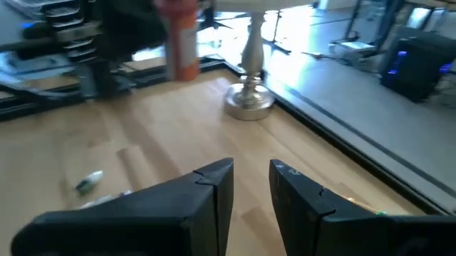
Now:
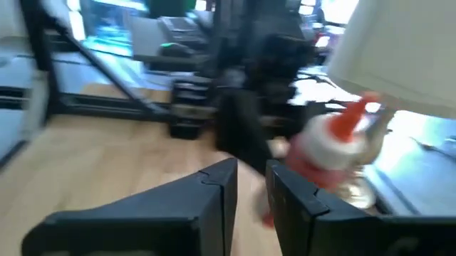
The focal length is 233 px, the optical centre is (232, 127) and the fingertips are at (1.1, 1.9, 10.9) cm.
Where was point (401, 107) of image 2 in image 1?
[265, 8]
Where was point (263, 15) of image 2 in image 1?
out of view
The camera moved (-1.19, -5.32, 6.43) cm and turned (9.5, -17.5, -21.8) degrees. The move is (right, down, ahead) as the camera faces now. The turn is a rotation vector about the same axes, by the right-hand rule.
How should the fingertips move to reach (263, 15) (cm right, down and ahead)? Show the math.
Match in image 1: out of view, so can't triangulate
Depth ≈ 23.7 cm
Right of the camera ≈ 3.1 cm
Down from the camera ≈ -11.6 cm
Offset = (right, down, depth) − fingertips = (3.1, -11.6, 23.7) − (1.1, 1.9, 10.9) = (2.0, -13.5, 12.8) cm
Between the fingers? no
